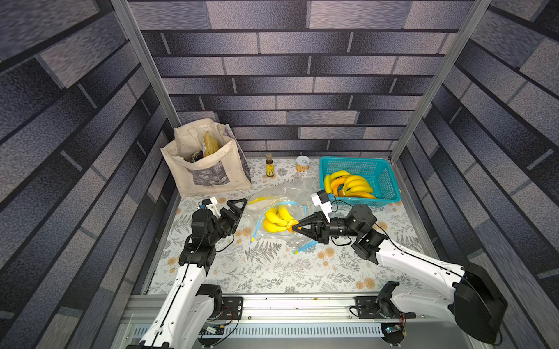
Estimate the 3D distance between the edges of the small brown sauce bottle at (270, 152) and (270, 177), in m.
0.152
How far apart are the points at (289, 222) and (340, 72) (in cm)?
68.2
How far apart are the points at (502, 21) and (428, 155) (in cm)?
50.4
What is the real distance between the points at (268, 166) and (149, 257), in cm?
65.6
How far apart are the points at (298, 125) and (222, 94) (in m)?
0.399
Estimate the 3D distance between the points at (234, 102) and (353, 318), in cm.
101.0
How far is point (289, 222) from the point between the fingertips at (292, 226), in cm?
1.8
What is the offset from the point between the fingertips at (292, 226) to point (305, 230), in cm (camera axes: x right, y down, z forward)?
4.0, 1.4, 1.2
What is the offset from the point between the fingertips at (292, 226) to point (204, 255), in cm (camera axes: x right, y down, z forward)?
-24.4, 6.2, -7.1
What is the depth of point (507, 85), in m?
0.631
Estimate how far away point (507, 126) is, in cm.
63.1
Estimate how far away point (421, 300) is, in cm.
55.5
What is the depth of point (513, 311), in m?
0.623
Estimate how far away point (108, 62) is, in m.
0.669
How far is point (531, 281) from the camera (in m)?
0.576
